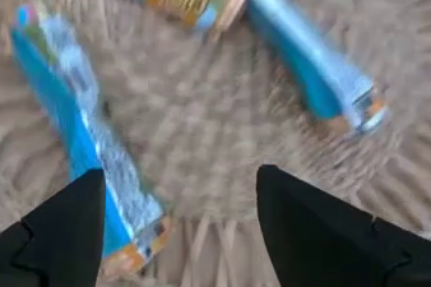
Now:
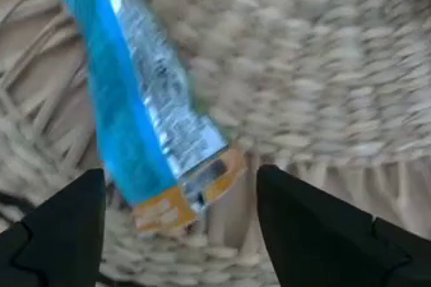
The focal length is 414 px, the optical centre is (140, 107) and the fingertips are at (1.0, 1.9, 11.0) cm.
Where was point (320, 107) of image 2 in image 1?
[230, 182]
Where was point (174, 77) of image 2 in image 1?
[127, 167]
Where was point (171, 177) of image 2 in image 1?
[127, 237]
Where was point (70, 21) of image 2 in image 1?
[55, 131]
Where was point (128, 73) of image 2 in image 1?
[95, 163]
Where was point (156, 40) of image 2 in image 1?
[114, 143]
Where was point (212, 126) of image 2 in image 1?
[154, 201]
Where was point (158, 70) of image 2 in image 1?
[116, 163]
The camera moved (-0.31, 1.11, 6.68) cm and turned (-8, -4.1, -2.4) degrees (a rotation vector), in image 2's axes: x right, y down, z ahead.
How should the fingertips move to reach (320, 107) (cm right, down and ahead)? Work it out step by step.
In image 1: (230, 182)
Lens distortion: small
Corrected for the turn = (230, 182) rotated by (8, 4.1, 2.4) degrees = (258, 129)
Parallax in x = 258 - 320 = -62 px
Pixels from centre = 258 - 140 = 118 px
Depth = (focal length * move right - pixels from centre * move ahead) / parallax = (414 * (-0.31) - 118 * 6.68) / (-62) = (-128.34 - 788.24) / (-62) = -916.58 / (-62) = 14.8 cm
Right of the camera = (x - centre x) * depth / focal length = (320 - 140) * 14.8 / 414 = 6.4 cm
Down from the camera = (y - centre y) * depth / focal length = (107 - 107) * 14.8 / 414 = 0.0 cm
Offset = (right, down, depth) - fingertips = (6.4, 0.0, 14.8) - (1.0, 1.9, 11.0) = (5.4, -1.9, 3.8) cm
Would the fingertips close on that exact spot? no
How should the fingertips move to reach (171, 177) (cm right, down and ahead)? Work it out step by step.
In image 1: (127, 237)
Lens distortion: small
Corrected for the turn = (127, 237) rotated by (8, 4.1, 2.4) degrees = (153, 176)
Parallax in x = 153 - 171 = -18 px
Pixels from centre = 153 - 140 = 13 px
Depth = (focal length * move right - pixels from centre * move ahead) / parallax = (414 * (-0.31) - 13 * 6.68) / (-18) = (-128.34 - 86.84) / (-18) = -215.18 / (-18) = 12.0 cm
Right of the camera = (x - centre x) * depth / focal length = (171 - 140) * 12.0 / 414 = 0.9 cm
Down from the camera = (y - centre y) * depth / focal length = (177 - 107) * 12.0 / 414 = 2.0 cm
Offset = (right, down, depth) - fingertips = (0.9, 2.0, 12.0) - (1.0, 1.9, 11.0) = (-0.1, 0.1, 1.0) cm
Would the fingertips close on that exact spot? maybe
